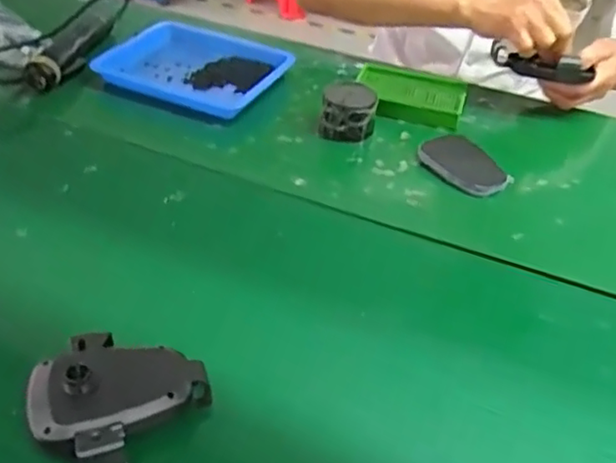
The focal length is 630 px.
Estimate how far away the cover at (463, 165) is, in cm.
69.1
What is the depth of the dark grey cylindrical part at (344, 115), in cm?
74.0
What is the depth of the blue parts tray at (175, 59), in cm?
85.7
